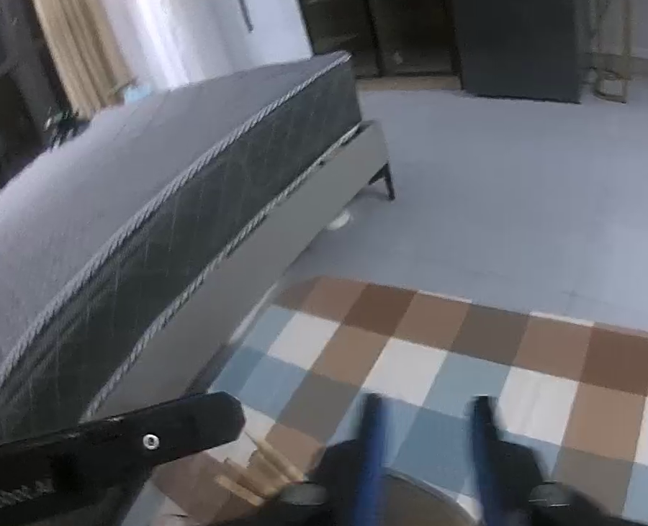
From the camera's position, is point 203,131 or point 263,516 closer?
point 263,516

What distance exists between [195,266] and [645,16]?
2.089 meters

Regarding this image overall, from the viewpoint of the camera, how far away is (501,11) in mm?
1369

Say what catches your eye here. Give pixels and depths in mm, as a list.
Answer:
- grey bed [167,198]: 730 mm

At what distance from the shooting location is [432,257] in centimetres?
104.7

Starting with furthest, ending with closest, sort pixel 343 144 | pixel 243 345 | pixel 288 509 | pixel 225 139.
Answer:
1. pixel 343 144
2. pixel 225 139
3. pixel 243 345
4. pixel 288 509

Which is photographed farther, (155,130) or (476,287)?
(155,130)

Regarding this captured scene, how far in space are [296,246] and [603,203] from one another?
799 millimetres

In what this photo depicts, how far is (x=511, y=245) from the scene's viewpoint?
99.3cm

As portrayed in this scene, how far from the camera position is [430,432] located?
1.135 ft

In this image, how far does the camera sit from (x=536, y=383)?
341 mm

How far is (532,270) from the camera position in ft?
2.985

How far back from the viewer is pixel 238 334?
3.232ft

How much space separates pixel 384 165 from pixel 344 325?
80.7 cm

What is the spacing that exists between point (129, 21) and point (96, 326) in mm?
3773

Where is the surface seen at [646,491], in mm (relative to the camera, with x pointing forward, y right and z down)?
(232, 230, 171)

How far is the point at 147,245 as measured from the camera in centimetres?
71.5

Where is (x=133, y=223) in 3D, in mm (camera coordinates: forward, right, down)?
(694, -322, -68)
